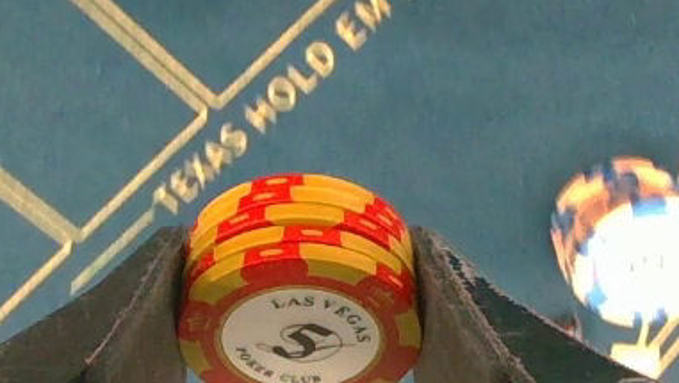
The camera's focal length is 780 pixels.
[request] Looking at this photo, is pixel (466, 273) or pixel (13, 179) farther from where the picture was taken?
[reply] Pixel (13, 179).
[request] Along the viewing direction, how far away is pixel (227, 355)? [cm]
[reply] 13.6 centimeters.
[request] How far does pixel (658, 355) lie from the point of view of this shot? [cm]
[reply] 26.4 centimeters.
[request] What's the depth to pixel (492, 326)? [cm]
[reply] 9.8 centimeters.
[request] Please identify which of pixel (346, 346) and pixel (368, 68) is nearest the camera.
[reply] Pixel (346, 346).
